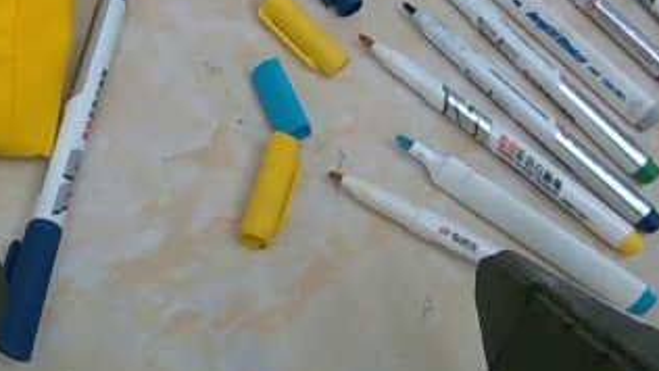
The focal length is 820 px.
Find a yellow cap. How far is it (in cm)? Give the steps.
Location: (278, 178)
Opposite edges: (254, 249), (291, 138)
Span in the image = sqrt((291 - 254)^2 + (249 - 138)^2) = 117 px
Physical span ≈ 4.1 cm
Distance = focal length * physical span / span in the image = 820 * 4.1 / 117 = 28.7 cm
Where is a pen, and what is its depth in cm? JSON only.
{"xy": [28, 265], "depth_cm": 23.5}
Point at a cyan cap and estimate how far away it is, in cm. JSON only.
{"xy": [278, 99], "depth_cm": 29.3}
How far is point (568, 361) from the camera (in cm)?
10.7
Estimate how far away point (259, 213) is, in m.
0.27
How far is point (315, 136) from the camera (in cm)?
30.0
